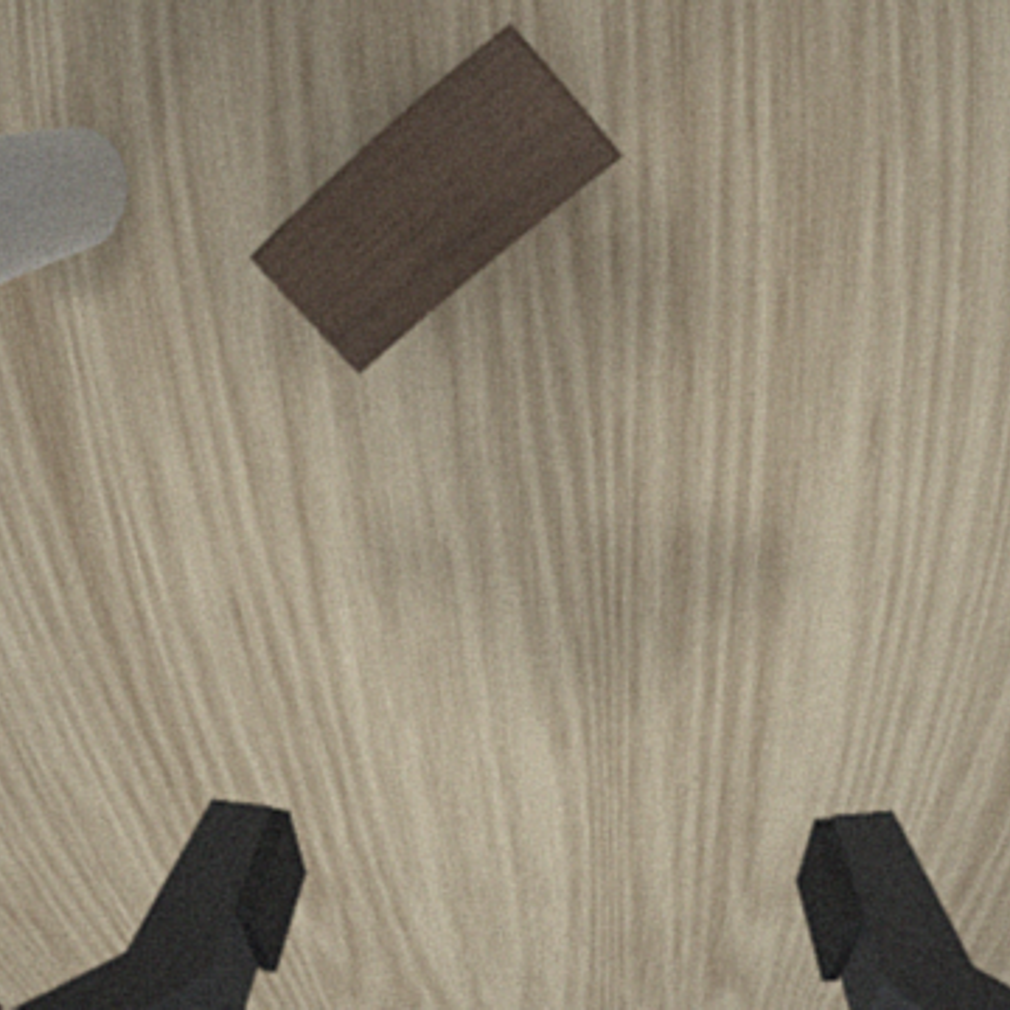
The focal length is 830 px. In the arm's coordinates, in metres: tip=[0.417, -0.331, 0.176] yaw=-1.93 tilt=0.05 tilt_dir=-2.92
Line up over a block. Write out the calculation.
Block: pixel (436, 197)
Spot straight below the gripper: (543, 404)
Gap right in the picture: about -0.023 m
Gap up in the picture: about 0.065 m
Picture right, in the arm's axes = (cos(yaw), sin(yaw)) = (cos(-1.93), sin(-1.93)) = (-0.352, -0.936)
Picture up, in the arm's axes = (-sin(yaw), cos(yaw)) = (0.936, -0.352)
Move = gap right * picture right + gap up * picture up = -0.023 * (-0.352, -0.936) + 0.065 * (0.936, -0.352) = (0.069, -0.001) m
New position = tip + move = (0.417, -0.331) + (0.069, -0.001) = (0.486, -0.332) m
Distance to move = sqrt(0.069^2 + (-0.001)^2) = 0.069 m
Lined up before moving (within 0.02 m)? 0.069 >= 0.02, so no
